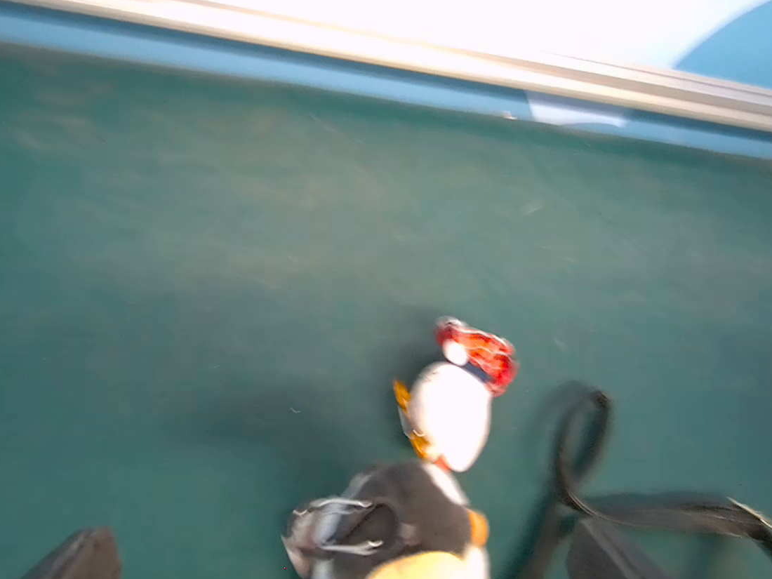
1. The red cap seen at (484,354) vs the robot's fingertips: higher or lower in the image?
higher
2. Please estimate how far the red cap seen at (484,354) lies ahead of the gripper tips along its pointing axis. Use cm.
roughly 16.7 cm
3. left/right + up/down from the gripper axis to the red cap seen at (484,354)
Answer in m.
right 0.084 m; down 0.097 m
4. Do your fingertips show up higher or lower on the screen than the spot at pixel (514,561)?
higher
